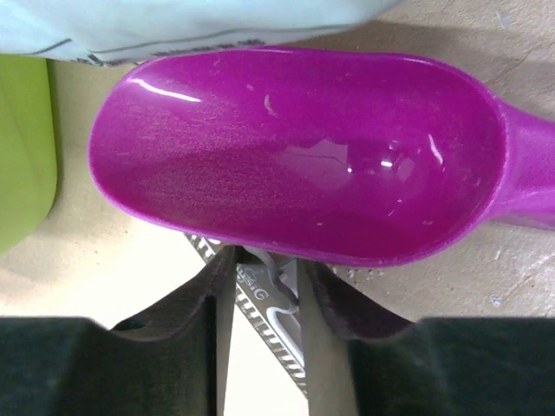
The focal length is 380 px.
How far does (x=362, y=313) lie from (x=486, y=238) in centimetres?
6.9

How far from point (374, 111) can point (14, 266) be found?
27.3 cm

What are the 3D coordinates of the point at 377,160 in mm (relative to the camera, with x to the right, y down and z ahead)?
(27, -13, 104)

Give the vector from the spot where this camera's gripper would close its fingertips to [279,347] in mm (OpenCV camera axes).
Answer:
(5, 46, 22)

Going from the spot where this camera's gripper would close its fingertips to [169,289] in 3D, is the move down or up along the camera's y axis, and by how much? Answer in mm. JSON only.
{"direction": "down", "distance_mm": 26}

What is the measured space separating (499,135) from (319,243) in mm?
51

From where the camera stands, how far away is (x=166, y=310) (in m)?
0.082

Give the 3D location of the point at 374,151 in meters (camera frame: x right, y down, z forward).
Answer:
(0.027, -0.016, 0.104)

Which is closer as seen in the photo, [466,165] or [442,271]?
[466,165]

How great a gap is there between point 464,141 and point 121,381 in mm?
90

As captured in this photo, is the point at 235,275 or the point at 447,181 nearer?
the point at 447,181

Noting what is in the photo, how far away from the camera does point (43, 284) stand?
25.0 centimetres

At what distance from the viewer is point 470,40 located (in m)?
0.114

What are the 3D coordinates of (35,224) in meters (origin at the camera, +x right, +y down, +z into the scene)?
(-0.132, 0.009, 0.201)

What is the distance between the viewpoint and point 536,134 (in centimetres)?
10.2

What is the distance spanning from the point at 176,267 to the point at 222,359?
0.101 m

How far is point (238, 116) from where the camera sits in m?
0.114

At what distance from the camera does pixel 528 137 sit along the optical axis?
10.1 cm

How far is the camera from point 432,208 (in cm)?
9.7

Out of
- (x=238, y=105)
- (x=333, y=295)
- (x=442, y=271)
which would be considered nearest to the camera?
(x=333, y=295)

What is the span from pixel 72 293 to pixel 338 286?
8.08 inches

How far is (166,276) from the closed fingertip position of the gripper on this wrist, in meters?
0.074

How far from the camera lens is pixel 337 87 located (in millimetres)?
106

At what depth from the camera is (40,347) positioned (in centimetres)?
3.2

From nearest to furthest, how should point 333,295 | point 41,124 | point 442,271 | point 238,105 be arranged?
point 333,295, point 238,105, point 442,271, point 41,124

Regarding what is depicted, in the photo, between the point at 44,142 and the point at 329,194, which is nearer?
the point at 329,194

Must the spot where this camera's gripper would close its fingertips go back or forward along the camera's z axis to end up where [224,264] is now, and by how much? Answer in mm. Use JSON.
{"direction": "back", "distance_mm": 32}
